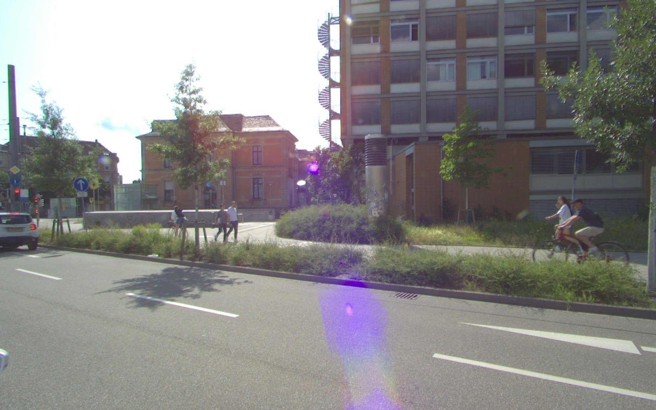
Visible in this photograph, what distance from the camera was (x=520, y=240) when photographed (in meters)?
12.3

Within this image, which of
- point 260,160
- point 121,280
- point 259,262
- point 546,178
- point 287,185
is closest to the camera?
point 121,280

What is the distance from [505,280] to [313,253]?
4.54m

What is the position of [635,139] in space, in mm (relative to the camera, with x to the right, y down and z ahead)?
(5002, -1032, 5883)

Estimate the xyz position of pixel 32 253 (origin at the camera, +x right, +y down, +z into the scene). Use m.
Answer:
(-11.64, 1.83, 14.05)

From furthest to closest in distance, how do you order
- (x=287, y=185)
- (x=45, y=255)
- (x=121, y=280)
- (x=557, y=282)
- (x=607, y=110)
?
(x=287, y=185) > (x=45, y=255) > (x=121, y=280) > (x=557, y=282) > (x=607, y=110)

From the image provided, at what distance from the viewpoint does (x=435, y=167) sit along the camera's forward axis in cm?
2121

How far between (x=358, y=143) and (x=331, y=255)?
2236cm

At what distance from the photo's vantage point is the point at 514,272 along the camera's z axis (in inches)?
251

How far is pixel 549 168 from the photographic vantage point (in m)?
20.4

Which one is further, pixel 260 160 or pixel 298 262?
pixel 260 160

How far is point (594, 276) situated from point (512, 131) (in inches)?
1166

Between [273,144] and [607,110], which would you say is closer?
[607,110]

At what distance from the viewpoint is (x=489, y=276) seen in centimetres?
667

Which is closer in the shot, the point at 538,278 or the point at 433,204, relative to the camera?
the point at 538,278

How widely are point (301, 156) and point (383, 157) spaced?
63678mm

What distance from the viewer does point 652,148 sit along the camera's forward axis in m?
5.67

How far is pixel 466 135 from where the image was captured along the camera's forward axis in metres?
15.9

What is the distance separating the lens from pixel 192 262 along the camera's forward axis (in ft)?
35.1

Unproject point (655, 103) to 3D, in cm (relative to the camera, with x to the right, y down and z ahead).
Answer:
(497, -147, 551)

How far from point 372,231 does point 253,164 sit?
3524cm

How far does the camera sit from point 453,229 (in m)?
16.0

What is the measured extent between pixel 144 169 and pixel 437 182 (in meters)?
41.7
